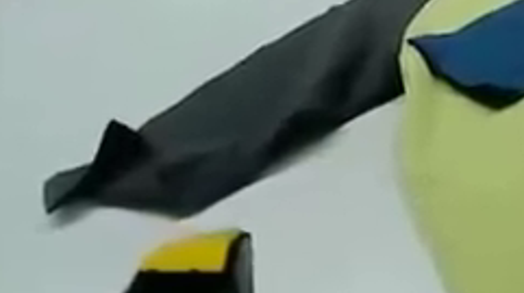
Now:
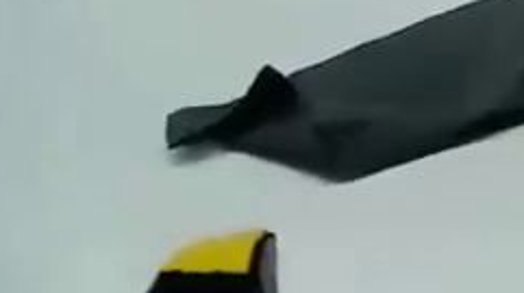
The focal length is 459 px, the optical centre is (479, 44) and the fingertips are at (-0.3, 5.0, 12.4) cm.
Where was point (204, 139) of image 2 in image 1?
[75, 198]
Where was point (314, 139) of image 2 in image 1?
[159, 184]
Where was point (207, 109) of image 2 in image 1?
[75, 171]
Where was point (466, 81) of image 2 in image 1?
[282, 103]
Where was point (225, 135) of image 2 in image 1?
[91, 192]
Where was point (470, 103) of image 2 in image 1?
[283, 124]
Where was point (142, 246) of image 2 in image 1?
out of view
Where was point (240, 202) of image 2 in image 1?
[106, 252]
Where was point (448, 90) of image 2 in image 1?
[268, 115]
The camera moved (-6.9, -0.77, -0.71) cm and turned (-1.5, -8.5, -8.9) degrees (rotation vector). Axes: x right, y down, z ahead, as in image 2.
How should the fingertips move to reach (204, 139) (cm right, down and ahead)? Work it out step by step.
In image 1: (75, 198)
Lens distortion: too large to triangulate
Estimated depth ≈ 24.4 cm
Right of the camera ≈ -17.1 cm
Down from the camera ≈ 5.9 cm
Offset = (right, down, depth) − fingertips = (-17.1, 5.9, 24.4) − (-0.3, 5.0, 12.4) = (-16.8, 0.9, 12.0) cm
Between the fingers? no
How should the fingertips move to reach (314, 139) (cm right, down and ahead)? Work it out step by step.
In image 1: (159, 184)
Lens distortion: too large to triangulate
Estimated depth ≈ 25.1 cm
Right of the camera ≈ -9.6 cm
Down from the camera ≈ 5.6 cm
Offset = (right, down, depth) − fingertips = (-9.6, 5.6, 25.1) − (-0.3, 5.0, 12.4) = (-9.3, 0.6, 12.7) cm
Between the fingers? no
